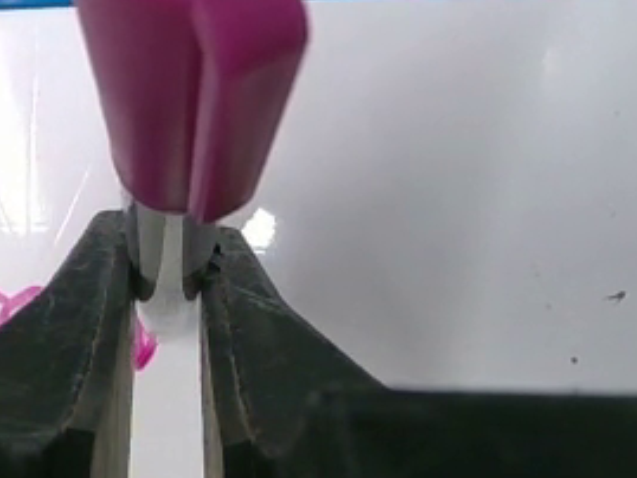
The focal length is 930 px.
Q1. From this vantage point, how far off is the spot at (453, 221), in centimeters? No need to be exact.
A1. I'd say 18 centimeters.

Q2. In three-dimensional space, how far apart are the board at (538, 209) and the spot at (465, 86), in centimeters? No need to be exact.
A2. 3 centimeters or so.

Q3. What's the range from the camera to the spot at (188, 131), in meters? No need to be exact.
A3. 0.07 meters from the camera.

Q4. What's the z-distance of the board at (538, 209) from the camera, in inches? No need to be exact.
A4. 7 inches or so.

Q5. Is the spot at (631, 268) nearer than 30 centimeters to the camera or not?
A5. Yes

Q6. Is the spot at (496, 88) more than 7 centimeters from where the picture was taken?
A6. Yes

